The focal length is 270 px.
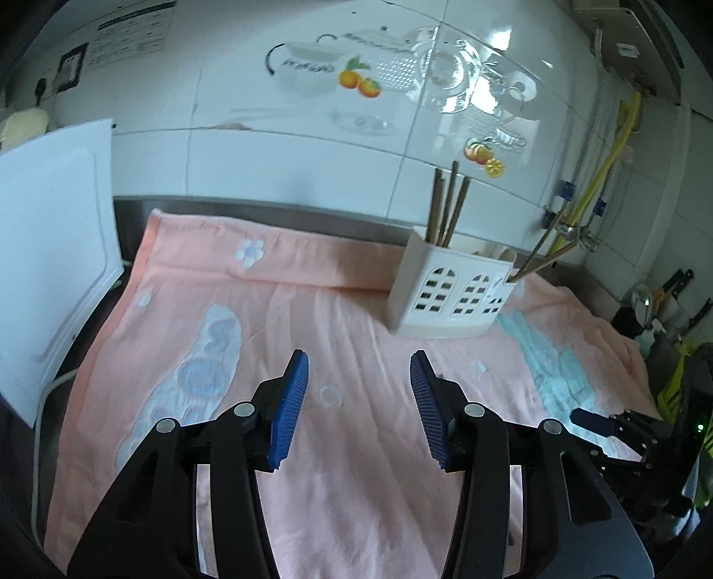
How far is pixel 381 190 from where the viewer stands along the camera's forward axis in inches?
16.41

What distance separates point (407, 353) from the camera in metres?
0.355

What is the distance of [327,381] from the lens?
0.945ft

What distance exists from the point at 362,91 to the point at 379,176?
0.139 metres

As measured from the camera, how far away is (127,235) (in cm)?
32.9

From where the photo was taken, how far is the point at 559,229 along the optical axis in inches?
18.31

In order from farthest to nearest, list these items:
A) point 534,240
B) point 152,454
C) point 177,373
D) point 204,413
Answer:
point 534,240 → point 177,373 → point 204,413 → point 152,454

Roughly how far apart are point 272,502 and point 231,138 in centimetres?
43.4

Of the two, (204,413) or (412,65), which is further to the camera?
(412,65)

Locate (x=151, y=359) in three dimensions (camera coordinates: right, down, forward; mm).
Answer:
(-233, 80, 236)

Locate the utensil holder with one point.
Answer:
[450,293]

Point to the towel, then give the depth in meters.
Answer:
[311, 321], 0.362 meters

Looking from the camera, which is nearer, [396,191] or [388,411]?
[388,411]

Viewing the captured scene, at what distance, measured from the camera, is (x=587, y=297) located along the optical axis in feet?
1.943

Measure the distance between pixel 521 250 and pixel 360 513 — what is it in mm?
575

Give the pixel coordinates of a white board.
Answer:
(48, 249)

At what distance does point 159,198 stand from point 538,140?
685 millimetres

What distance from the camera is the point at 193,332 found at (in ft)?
0.949

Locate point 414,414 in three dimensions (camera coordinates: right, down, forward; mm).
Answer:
(60, 138, 274)

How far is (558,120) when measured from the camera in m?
0.369
